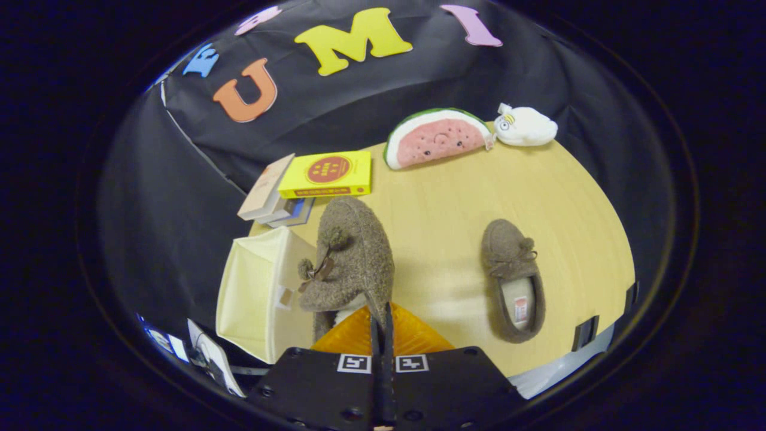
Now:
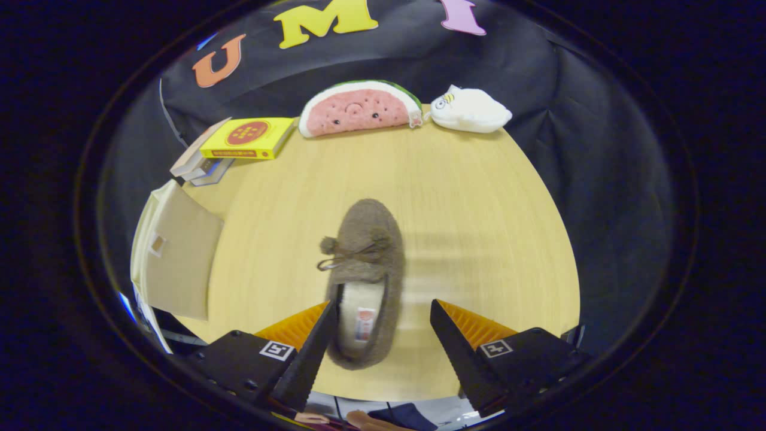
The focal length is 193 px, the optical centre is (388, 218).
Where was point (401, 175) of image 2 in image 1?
[503, 194]
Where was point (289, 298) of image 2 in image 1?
[450, 312]
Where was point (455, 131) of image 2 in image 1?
[520, 147]
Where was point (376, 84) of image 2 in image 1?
[450, 112]
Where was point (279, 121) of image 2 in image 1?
[356, 154]
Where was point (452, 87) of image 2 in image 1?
[503, 106]
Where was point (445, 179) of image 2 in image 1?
[533, 192]
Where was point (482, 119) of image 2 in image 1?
[541, 135]
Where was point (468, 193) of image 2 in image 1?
[551, 200]
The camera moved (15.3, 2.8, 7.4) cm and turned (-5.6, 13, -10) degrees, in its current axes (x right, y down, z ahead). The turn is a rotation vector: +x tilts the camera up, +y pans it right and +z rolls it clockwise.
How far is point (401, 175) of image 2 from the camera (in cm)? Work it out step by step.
Match in image 1: (503, 194)
Lens distortion: too large to triangulate
Depth by eye ≈ 34.4 cm
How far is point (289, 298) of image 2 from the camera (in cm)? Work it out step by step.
Match in image 1: (450, 312)
Lens distortion: too large to triangulate
Depth by eye ≈ 23.3 cm
